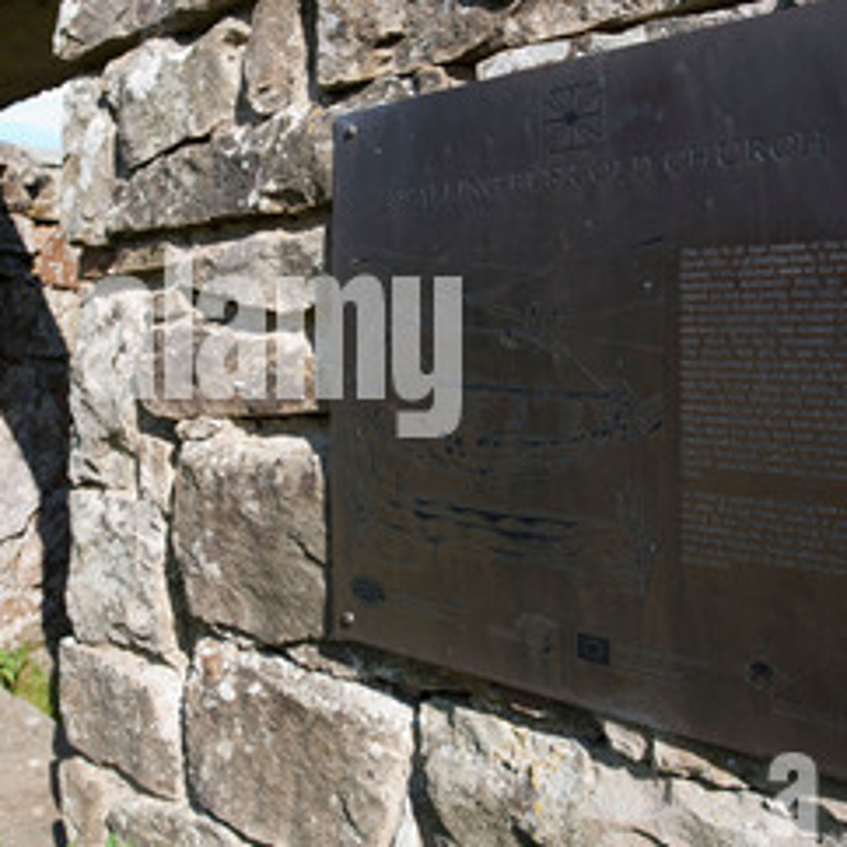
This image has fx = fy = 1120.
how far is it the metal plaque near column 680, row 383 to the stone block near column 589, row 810 ~374 millimetres
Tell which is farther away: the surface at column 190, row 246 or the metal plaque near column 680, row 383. the surface at column 190, row 246
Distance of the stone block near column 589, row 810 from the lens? ~958 millimetres
